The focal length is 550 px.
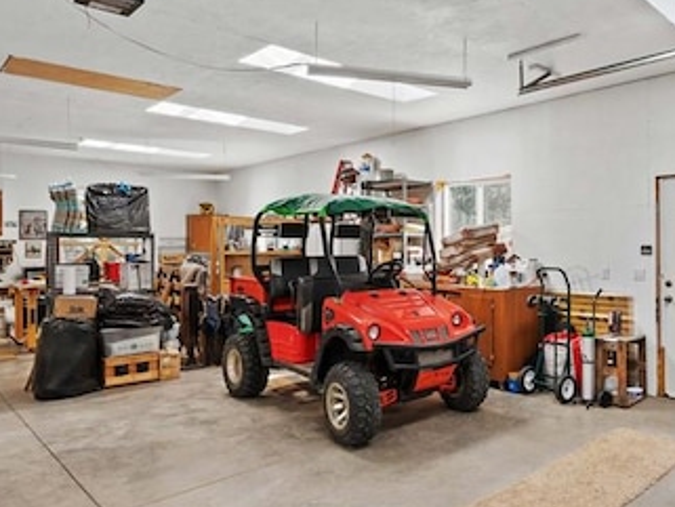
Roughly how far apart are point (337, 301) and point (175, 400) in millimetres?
2162

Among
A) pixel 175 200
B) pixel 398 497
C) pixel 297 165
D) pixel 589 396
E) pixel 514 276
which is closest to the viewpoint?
pixel 398 497

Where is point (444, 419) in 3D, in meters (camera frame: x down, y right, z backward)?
(1.39, 0.92, -4.54)

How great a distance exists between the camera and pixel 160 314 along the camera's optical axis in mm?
6671

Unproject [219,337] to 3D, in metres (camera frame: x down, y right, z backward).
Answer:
(1.02, -1.32, -7.21)

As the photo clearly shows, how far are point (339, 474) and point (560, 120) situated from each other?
427 centimetres

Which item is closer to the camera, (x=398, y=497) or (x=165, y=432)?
(x=398, y=497)

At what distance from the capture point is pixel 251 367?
5.47 meters

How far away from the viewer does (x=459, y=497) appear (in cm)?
312

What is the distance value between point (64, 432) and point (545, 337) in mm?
4206

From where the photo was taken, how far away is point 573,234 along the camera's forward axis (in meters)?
5.55

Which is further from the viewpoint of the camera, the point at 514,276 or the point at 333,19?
the point at 514,276

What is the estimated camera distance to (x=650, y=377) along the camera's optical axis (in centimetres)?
483

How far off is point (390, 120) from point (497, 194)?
177cm

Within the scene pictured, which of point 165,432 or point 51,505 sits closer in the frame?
point 51,505

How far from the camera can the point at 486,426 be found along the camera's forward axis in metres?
4.32

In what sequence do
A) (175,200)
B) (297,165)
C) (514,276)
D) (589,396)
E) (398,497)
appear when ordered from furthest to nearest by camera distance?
(175,200)
(297,165)
(514,276)
(589,396)
(398,497)

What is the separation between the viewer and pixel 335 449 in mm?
4064

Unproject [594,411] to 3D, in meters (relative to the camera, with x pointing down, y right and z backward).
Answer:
(1.40, 2.26, -4.49)

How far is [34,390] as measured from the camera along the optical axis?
20.0 feet

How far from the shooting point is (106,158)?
11.6 metres

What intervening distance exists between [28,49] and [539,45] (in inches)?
169

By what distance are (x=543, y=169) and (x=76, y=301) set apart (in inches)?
199
